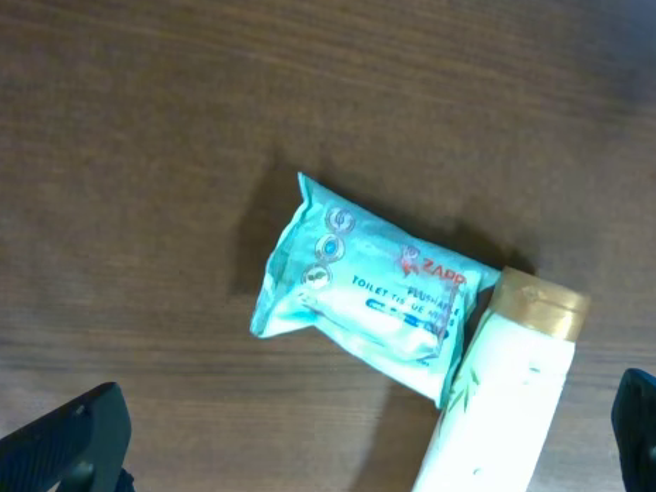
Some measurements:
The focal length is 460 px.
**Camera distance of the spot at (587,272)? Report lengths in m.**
It's about 0.273m away.

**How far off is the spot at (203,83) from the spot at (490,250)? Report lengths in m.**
approx 0.180m

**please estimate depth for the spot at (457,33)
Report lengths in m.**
About 0.246m.

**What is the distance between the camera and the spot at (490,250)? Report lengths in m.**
0.262m from the camera.

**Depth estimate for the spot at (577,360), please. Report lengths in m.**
Around 0.279m.

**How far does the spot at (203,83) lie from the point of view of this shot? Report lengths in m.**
0.232m or so.

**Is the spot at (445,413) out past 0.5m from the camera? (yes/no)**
no

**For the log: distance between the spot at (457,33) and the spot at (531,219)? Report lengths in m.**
roughly 0.114m

